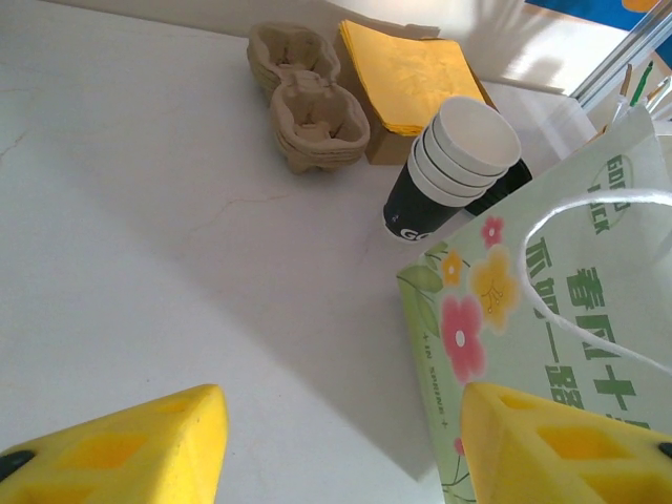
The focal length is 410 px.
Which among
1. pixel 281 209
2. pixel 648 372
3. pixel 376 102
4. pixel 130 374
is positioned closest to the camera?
pixel 648 372

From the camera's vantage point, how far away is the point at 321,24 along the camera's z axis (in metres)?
0.629

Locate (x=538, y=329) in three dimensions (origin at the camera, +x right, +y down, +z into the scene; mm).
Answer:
(116, 45, 237)

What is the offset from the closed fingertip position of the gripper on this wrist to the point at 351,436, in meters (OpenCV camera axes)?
(0.011, 0.128, 0.268)

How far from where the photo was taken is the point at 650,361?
0.587 feet

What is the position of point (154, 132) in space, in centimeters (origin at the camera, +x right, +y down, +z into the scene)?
(-20.3, -13.3, 45.9)

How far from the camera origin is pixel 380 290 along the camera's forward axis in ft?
1.472

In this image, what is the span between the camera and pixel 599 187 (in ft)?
0.688

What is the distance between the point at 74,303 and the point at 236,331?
5.39 inches

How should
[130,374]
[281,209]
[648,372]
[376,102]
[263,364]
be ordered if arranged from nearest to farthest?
1. [648,372]
2. [130,374]
3. [263,364]
4. [281,209]
5. [376,102]

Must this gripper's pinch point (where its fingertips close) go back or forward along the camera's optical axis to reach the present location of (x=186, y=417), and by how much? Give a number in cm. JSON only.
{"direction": "back", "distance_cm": 1.9}

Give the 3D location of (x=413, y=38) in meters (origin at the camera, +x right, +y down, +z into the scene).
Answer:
(0.127, -0.354, 0.682)

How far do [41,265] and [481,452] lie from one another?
39.1 cm

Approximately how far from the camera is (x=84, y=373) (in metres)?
0.321

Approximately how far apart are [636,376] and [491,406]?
0.514 feet

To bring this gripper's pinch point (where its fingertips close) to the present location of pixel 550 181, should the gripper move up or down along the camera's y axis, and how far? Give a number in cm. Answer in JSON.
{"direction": "up", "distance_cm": 7.6}

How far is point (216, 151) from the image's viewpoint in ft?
1.553

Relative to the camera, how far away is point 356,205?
499mm

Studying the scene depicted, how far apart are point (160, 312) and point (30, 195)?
0.545 ft

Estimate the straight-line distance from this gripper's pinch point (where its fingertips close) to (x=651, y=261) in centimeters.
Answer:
17.2

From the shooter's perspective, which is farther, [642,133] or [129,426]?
[642,133]

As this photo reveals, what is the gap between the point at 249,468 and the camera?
0.324m

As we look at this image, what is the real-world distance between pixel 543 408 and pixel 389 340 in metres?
0.350

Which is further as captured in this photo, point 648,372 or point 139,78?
point 139,78

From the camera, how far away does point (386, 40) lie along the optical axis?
59.9cm

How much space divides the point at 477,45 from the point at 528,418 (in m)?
0.782

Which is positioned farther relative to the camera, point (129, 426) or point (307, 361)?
point (307, 361)
